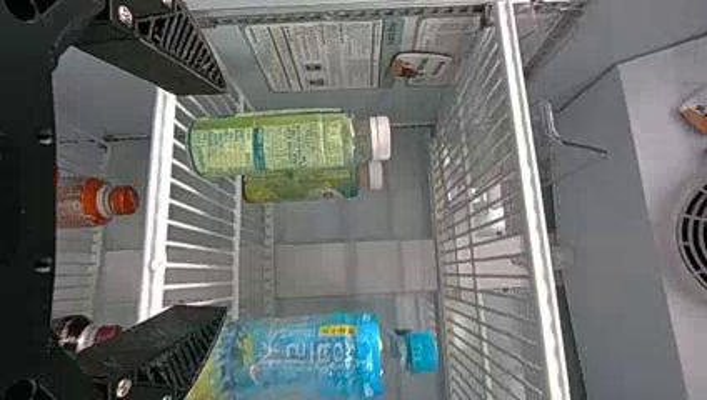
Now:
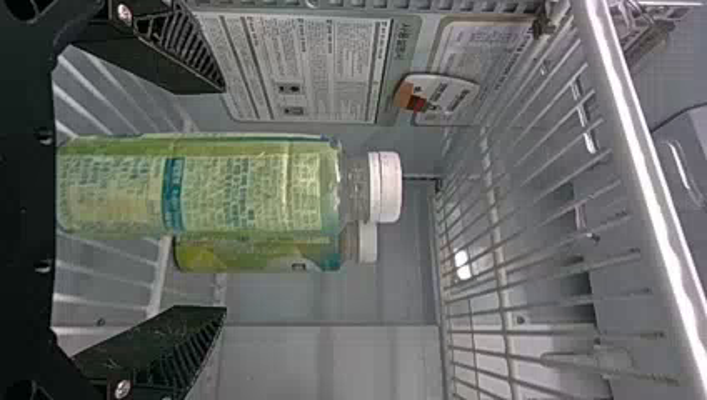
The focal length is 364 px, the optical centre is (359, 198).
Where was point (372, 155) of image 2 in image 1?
[372, 119]
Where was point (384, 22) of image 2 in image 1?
[378, 22]
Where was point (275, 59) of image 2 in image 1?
[304, 49]
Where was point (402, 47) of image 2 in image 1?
[392, 37]
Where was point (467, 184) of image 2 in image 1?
[450, 129]
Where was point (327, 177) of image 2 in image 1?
[346, 134]
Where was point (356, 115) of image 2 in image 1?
[363, 82]
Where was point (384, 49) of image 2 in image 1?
[379, 39]
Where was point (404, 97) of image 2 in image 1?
[397, 69]
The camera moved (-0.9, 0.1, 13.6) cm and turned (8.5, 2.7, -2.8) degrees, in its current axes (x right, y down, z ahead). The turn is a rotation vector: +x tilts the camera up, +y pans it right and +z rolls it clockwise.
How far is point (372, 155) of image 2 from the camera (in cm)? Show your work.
Match in image 1: (372, 119)
Lens distortion: small
Without the rotation = (372, 119) rotated by (-8.5, -2.7, 2.8) degrees = (357, 174)
Shift in y = 174 - 155 = 19 px
Pixels from centre = 174 - 198 = -24 px
Depth = (focal length · move down - pixels from centre · move ahead) / shift = (364 · 0.1 - (-24) · 13.6) / 19 = (36.4 - (-326.4)) / 19 = 362.8 / 19 = 19.1 cm
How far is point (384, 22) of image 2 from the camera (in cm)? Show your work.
Match in image 1: (378, 22)
Lens distortion: small
Without the rotation = (378, 22) rotated by (-8.5, -2.7, 2.8) degrees = (367, 85)
Shift in y = 85 - 22 = 63 px
Pixels from centre = 85 - 198 = -113 px
Depth = (focal length · move down - pixels from centre · move ahead) / shift = (364 · 0.1 - (-113) · 13.6) / 63 = (36.4 - (-1536.8)) / 63 = 1573.2 / 63 = 25.0 cm
